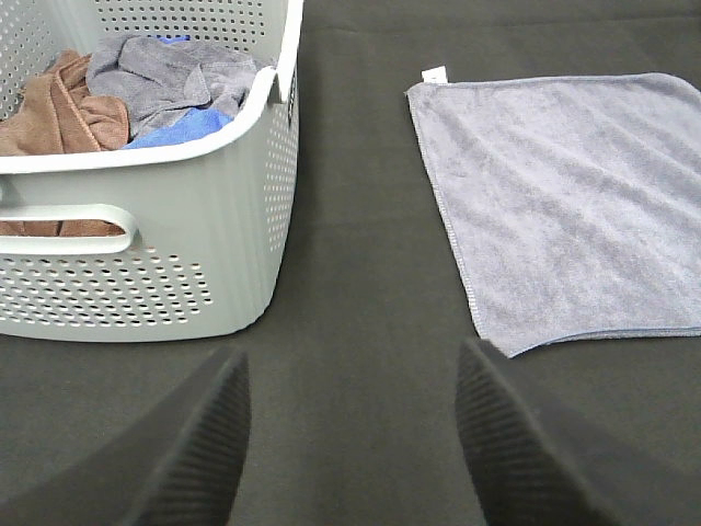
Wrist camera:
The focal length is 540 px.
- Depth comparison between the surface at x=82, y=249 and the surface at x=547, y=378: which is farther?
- The surface at x=547, y=378
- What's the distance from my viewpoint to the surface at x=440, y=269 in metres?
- ~0.448m
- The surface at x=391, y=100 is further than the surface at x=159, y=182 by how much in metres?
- ~0.328m
